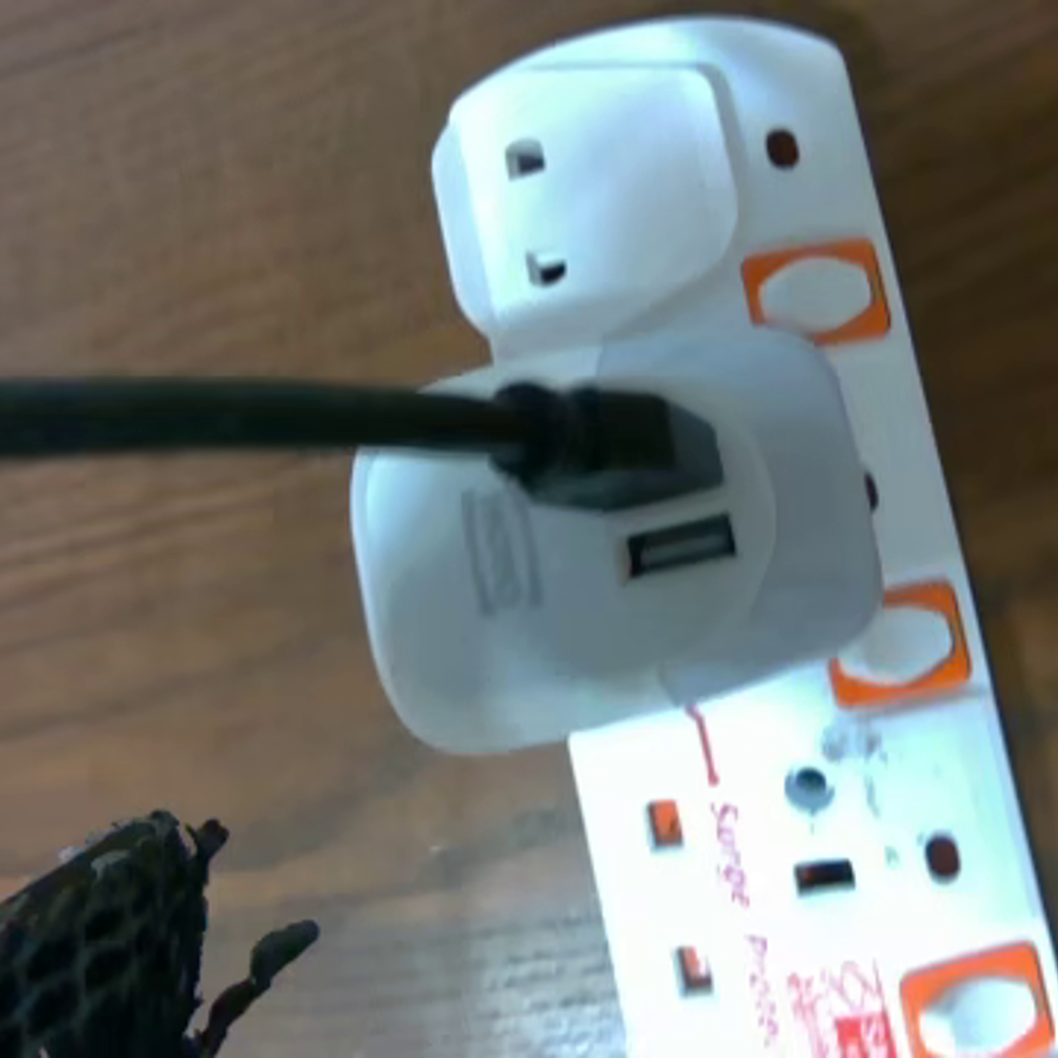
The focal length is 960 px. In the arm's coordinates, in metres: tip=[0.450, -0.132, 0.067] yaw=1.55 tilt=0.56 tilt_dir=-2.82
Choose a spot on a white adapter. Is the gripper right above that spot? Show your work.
White adapter: pixel (562, 618)
Where the gripper would land: (713, 786)
Gap right in the image ≈ -0.014 m
Gap up in the image ≈ 0.026 m
Image right, in the arm's axes = (cos(yaw), sin(yaw)) = (cos(1.55), sin(1.55)) = (0.021, 1.000)
Image up, in the arm's axes = (-sin(yaw), cos(yaw)) = (-1.000, 0.021)
Move = gap right × image right + gap up × image up = -0.014 × (0.021, 1.000) + 0.026 × (-1.000, 0.021) = (-0.026, -0.013) m
Goal = tip + move = (0.450, -0.132) + (-0.026, -0.013) = (0.424, -0.145) m
Length of the move = √((-0.026)² + (-0.013)²) = 0.029 m
Lined up (within 0.02 m)? 0.029 ≥ 0.02, so no
